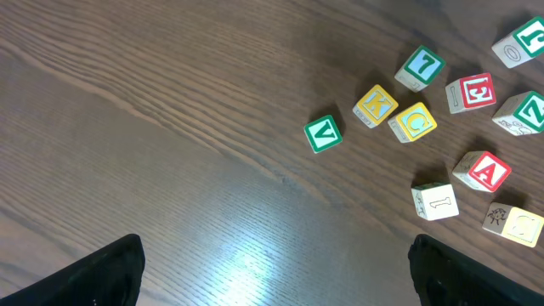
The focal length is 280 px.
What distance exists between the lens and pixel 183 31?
0.334 metres

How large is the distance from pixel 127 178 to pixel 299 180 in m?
0.210

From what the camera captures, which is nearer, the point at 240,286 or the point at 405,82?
the point at 405,82

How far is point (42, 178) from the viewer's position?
35.1cm

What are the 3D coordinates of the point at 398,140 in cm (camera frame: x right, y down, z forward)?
(13.5, -1.4, 30.0)

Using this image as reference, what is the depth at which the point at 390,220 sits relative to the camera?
29.8 cm

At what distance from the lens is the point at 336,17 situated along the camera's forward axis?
1.023 feet

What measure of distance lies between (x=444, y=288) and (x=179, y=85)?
32.5cm

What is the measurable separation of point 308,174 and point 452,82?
0.185m

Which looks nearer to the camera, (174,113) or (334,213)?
(334,213)

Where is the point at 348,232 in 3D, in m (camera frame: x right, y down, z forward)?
(0.082, 0.087, 0.303)

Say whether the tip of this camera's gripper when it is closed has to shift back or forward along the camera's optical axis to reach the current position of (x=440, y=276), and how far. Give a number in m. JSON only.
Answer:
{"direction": "back", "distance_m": 0.017}

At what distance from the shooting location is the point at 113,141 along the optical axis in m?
0.340

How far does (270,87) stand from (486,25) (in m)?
0.240

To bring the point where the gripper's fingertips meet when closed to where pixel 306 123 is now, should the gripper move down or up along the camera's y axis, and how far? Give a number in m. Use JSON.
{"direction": "up", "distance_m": 0.067}

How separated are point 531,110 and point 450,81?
7.5 centimetres

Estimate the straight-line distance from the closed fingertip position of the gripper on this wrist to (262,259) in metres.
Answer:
0.236

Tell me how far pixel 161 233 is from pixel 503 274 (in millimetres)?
377

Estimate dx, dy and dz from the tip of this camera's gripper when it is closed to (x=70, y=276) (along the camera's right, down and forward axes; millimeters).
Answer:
(-47, -4, -30)

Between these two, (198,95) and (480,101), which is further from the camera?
(198,95)

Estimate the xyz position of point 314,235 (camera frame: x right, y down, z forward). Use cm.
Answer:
(4.6, 9.2, 30.8)

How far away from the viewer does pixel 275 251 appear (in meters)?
0.313

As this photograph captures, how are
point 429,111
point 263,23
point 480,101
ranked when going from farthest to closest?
point 263,23
point 429,111
point 480,101

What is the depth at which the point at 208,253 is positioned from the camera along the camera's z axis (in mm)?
322

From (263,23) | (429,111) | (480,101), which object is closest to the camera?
(480,101)

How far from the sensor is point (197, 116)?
32.8 cm

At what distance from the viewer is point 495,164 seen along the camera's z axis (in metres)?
0.259
